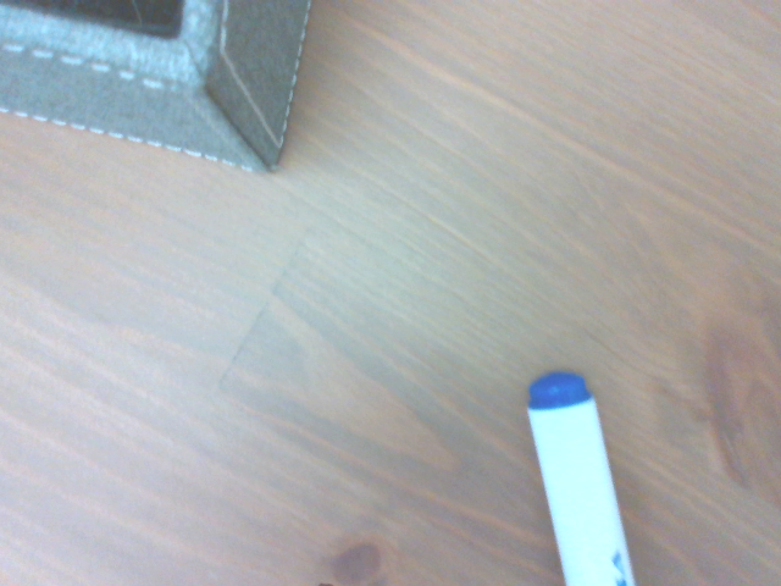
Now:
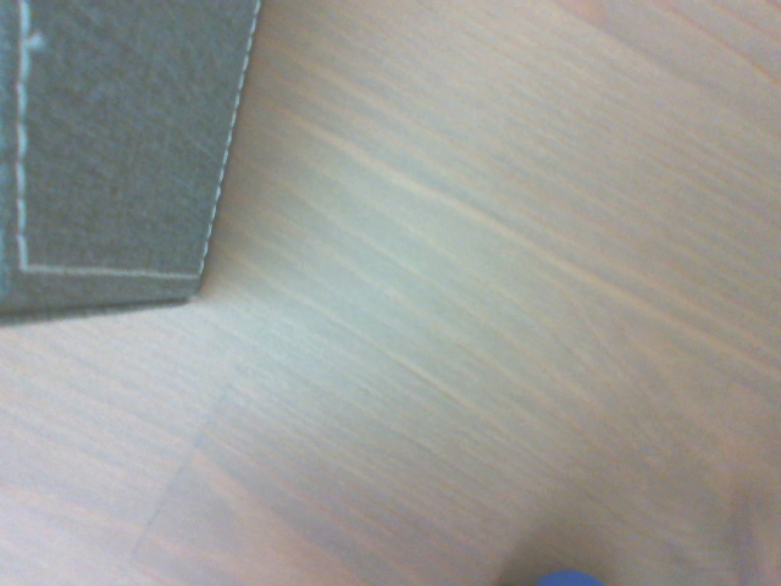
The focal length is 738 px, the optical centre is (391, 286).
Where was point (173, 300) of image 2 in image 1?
[264, 161]
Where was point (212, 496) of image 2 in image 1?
[286, 334]
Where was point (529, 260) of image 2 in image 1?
[542, 140]
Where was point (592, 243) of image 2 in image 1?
[593, 126]
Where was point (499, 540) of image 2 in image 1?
[520, 369]
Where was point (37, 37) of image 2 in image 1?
out of view
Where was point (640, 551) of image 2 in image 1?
[633, 377]
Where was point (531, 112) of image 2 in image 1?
[543, 20]
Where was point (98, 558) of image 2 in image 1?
[190, 387]
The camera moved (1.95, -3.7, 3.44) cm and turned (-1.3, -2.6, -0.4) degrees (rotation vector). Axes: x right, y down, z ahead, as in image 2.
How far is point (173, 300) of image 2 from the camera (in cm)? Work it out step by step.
In image 1: (264, 161)
Lens distortion: small
Corrected for the turn = (264, 161) rotated by (1.3, 2.6, 0.4) degrees = (299, 144)
Parallax in y = 144 - 300 = -156 px
Pixels from centre = 144 - 286 = -142 px
Depth = (focal length * move down - pixels from centre * move ahead) / parallax = (738 * (-3.7) - (-142) * 3.44) / (-156) = (-2730.6 - (-488.48)) / (-156) = -2242.12 / (-156) = 14.4 cm
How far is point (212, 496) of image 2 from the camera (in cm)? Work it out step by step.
In image 1: (286, 334)
Lens distortion: small
Corrected for the turn = (286, 334) rotated by (1.3, 2.6, 0.4) degrees = (320, 316)
Parallax in y = 316 - 496 = -180 px
Pixels from centre = 316 - 286 = 30 px
Depth = (focal length * move down - pixels from centre * move ahead) / parallax = (738 * (-3.7) - 30 * 3.44) / (-180) = (-2730.6 - 103.2) / (-180) = -2833.8 / (-180) = 15.7 cm
